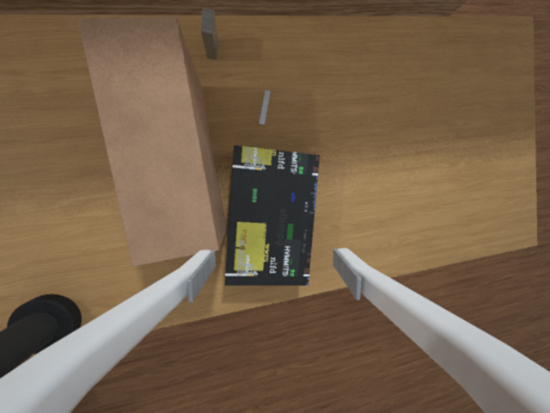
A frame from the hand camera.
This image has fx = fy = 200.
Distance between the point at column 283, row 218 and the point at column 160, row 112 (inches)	8.6
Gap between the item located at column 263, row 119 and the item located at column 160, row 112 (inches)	3.5
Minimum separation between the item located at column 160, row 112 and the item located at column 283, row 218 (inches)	0.2
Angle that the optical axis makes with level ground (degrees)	80
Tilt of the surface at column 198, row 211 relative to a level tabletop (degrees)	0
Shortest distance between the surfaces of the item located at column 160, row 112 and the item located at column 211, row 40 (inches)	1.9
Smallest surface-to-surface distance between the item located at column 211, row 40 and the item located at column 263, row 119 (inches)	3.7
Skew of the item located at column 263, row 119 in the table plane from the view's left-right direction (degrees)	79
